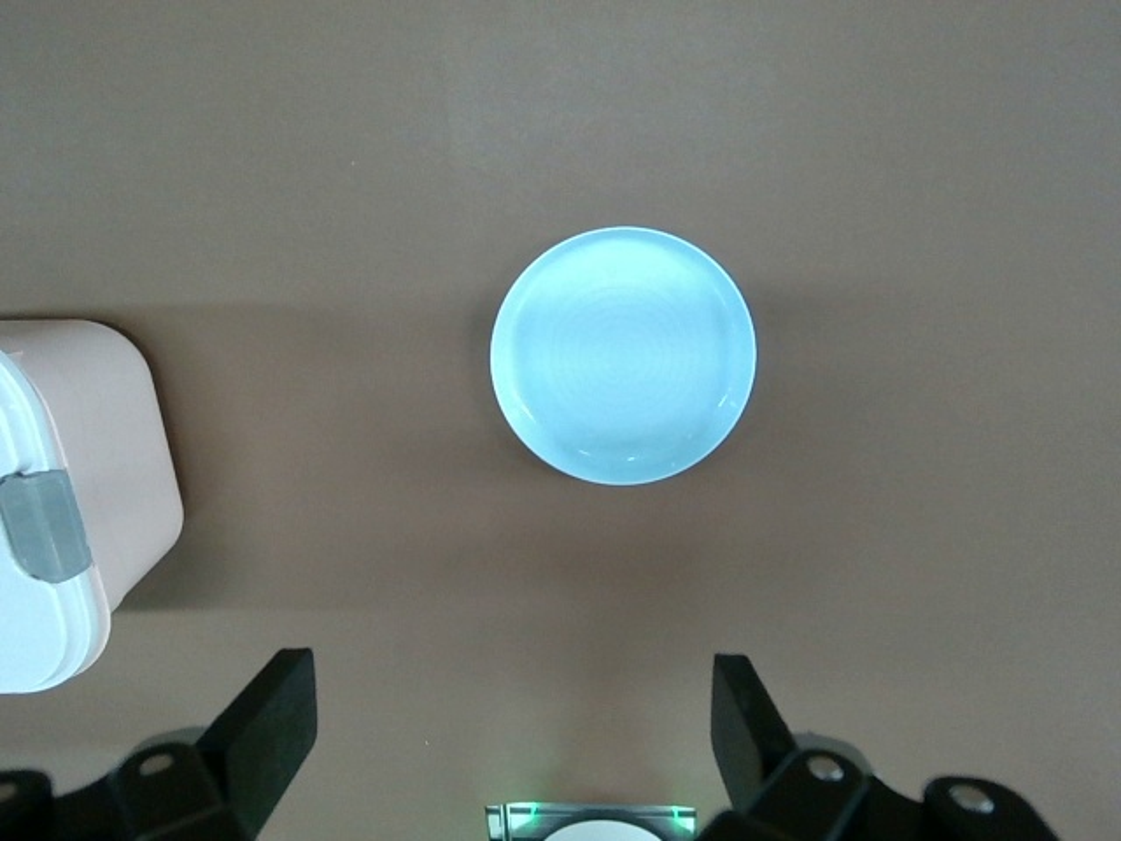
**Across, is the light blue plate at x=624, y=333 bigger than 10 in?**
Nope

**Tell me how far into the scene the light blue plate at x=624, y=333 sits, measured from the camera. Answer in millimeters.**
479 mm

